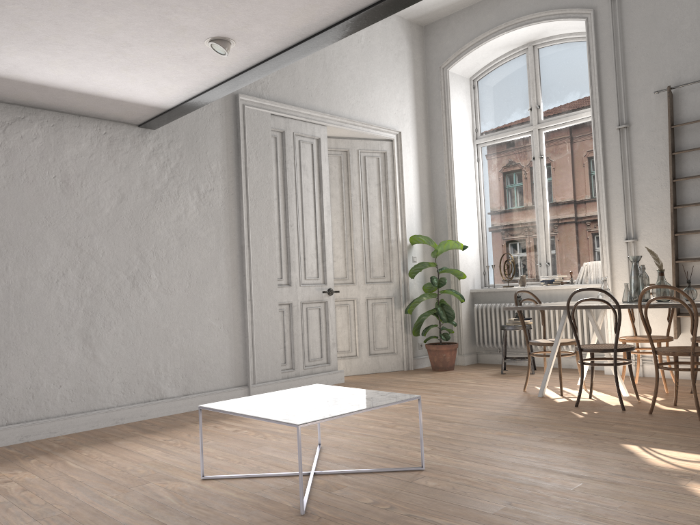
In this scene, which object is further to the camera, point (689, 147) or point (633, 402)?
point (689, 147)

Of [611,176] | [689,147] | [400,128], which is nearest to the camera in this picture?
[689,147]

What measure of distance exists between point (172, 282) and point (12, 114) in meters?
1.76

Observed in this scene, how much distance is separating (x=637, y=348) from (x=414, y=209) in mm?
3138

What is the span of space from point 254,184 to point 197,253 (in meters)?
0.95

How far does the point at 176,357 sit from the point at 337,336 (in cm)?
226

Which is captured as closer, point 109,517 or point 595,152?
point 109,517

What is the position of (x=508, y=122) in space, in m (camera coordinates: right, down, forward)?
(2.01, -1.84, 7.67)

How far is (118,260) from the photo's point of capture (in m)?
4.94

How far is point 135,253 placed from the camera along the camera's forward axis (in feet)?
16.6

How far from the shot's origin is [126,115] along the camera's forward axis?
15.9 ft

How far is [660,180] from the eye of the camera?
19.4 feet

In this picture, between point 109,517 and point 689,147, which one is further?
point 689,147

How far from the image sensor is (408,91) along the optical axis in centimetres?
770

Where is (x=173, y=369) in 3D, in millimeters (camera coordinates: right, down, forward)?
(-1522, 876, 5221)

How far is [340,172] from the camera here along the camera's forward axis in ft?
23.6

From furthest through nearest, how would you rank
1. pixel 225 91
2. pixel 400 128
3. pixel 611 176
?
pixel 400 128 > pixel 611 176 > pixel 225 91

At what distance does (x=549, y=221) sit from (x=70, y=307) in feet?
17.5

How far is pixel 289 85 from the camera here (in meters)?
6.33

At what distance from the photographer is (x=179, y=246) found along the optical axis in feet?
17.5

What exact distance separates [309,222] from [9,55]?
336cm

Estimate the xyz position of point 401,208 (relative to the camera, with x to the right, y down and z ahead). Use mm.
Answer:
(633, -722, 7434)

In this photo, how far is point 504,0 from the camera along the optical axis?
7.14 m
